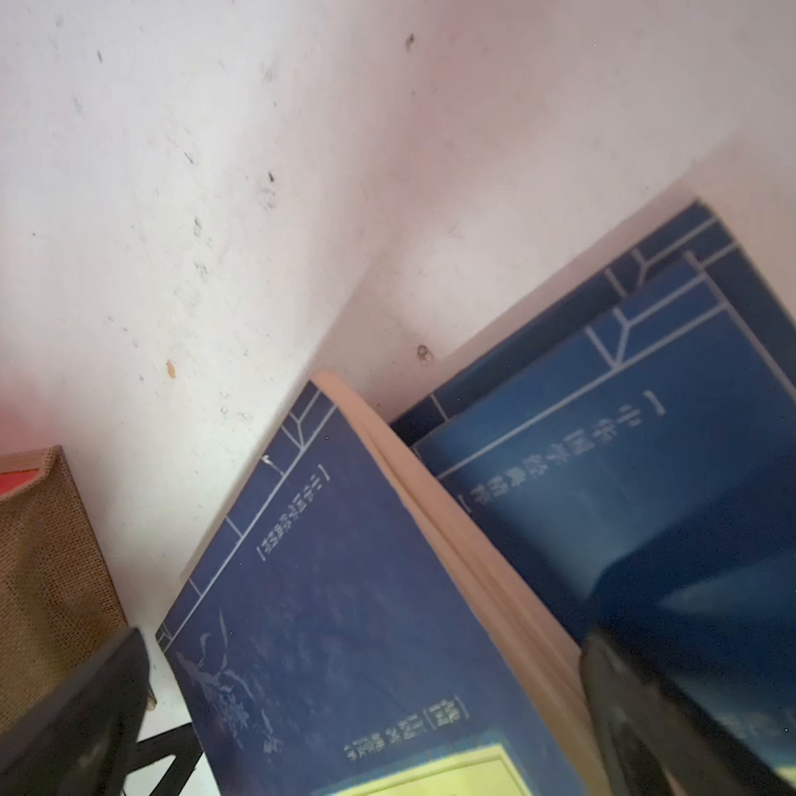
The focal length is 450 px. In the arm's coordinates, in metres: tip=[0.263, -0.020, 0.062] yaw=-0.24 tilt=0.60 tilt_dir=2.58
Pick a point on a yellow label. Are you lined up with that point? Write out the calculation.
Yellow label: pixel (479, 772)
Going straight down, the gripper lands at: (413, 595)
Error right in the picture ≈ 0.021 m
Error up in the picture ≈ -0.037 m
Picture right, in the arm's axes = (cos(yaw), sin(yaw)) = (cos(-0.24), sin(-0.24)) = (0.971, -0.238)
Picture up, in the arm's axes = (-sin(yaw), cos(yaw)) = (0.238, 0.971)
Move = error right × picture right + error up × picture up = 0.021 × (0.971, -0.238) + (-0.037) × (0.238, 0.971) = (0.012, -0.041) m
New position = tip + move = (0.263, -0.020) + (0.012, -0.041) = (0.275, -0.061) m
Length of the move = √(0.012² + (-0.041)²) = 0.043 m
Lined up (within 0.02 m)? 0.043 ≥ 0.02, so no
